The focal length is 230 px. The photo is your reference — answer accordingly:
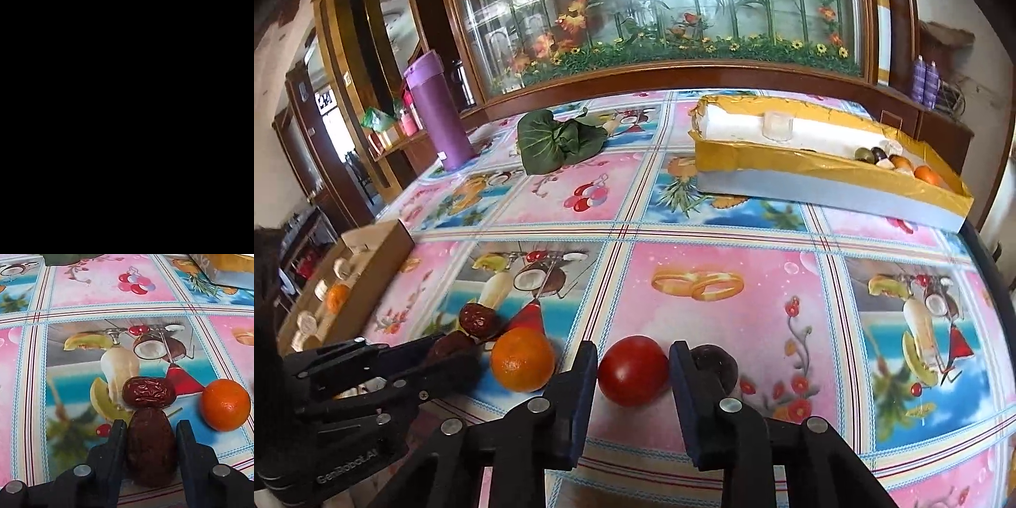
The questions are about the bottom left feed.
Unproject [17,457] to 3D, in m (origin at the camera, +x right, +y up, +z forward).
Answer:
(-0.064, -0.044, 0.117)

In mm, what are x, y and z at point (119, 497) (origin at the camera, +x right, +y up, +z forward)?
(-5, -61, 110)

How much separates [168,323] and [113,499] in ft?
0.512

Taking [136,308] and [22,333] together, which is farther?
[136,308]

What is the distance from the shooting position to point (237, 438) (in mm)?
134

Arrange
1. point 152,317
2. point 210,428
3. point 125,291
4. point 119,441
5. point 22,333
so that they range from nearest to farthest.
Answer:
point 119,441
point 210,428
point 22,333
point 152,317
point 125,291

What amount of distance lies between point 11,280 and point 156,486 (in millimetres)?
252

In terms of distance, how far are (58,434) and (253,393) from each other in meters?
0.142

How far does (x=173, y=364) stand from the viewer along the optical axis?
0.166m

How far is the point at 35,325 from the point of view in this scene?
0.179 meters

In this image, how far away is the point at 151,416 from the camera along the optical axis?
11.7cm

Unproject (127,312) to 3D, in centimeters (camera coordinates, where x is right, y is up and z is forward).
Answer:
(0.0, 6.1, 19.7)

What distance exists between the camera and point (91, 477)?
0.077 meters

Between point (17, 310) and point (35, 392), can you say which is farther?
point (17, 310)

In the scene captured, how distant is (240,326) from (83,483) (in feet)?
0.670

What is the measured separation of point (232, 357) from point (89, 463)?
0.146m

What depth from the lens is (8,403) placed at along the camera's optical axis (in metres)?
0.135

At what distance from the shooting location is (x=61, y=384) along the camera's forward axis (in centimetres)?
14.8

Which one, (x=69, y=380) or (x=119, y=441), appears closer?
(x=119, y=441)

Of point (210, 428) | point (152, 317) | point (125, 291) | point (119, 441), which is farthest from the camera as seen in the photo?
point (125, 291)

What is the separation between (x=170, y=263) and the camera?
0.900 feet

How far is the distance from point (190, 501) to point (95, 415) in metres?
0.082

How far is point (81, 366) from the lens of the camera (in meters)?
0.158
